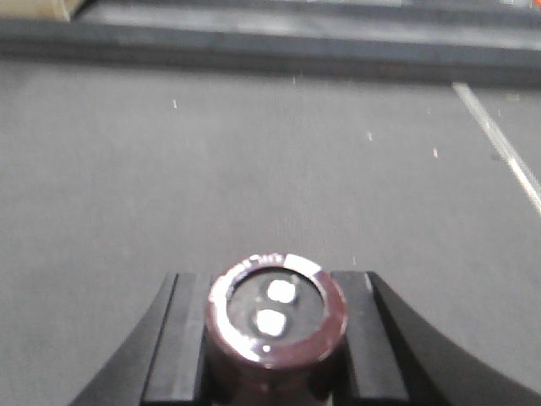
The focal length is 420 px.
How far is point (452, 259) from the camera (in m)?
0.488
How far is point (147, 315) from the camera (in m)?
0.093
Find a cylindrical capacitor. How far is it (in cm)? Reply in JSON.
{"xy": [276, 320], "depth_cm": 8.6}
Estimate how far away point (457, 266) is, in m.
0.481
